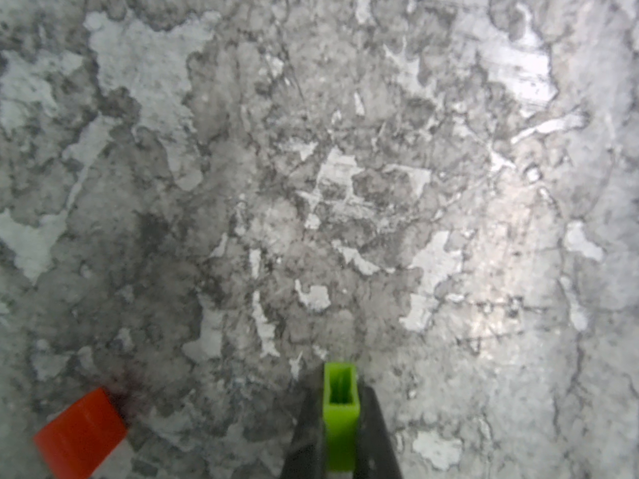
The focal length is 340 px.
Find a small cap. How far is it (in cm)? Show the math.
Location: (75, 441)
Edge pixels: (63, 412), (101, 463)
Size in pixels = sqrt((101 - 63)^2 + (463 - 412)^2) = 64 px
Real size ≈ 1.6 cm
Distance from the camera = focal length * real size / size in pixels = 340 * 1.6 / 64 = 8.5 cm
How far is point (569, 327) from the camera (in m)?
0.09
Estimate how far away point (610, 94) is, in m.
0.08
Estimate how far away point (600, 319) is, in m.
0.09
